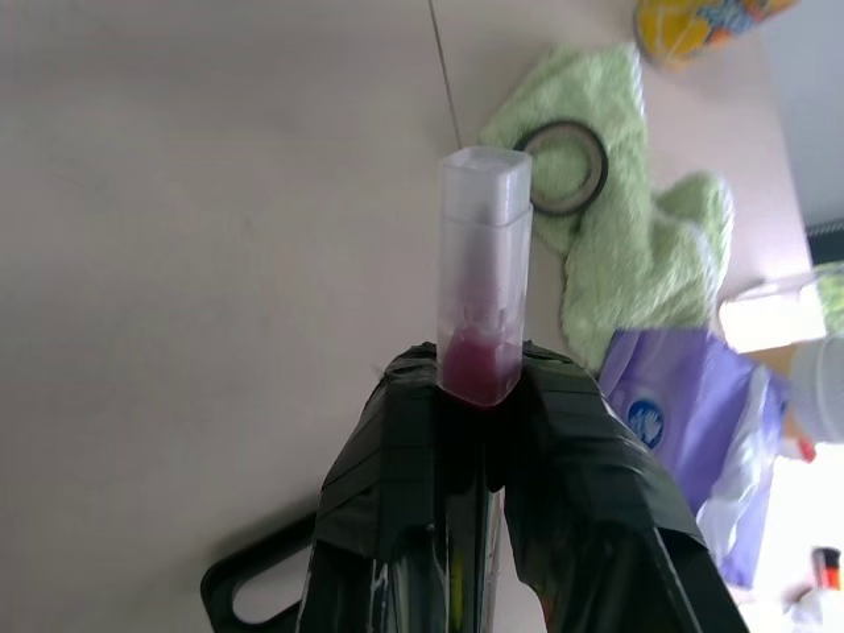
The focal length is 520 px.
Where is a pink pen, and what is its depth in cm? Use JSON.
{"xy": [484, 181], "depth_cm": 6.2}
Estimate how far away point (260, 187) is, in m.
0.220
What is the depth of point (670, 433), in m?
0.244
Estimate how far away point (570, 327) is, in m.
0.292
